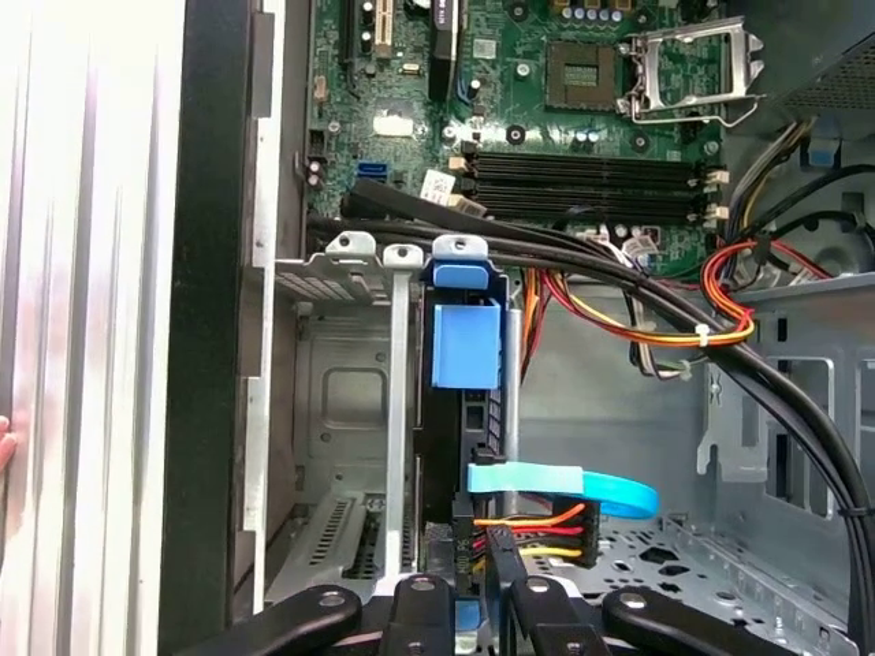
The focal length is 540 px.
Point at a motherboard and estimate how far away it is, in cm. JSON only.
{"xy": [499, 94], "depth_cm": 31.6}
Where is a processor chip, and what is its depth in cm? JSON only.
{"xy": [581, 75], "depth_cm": 31.7}
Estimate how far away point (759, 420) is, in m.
0.272
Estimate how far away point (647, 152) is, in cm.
31.9
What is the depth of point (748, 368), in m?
0.234
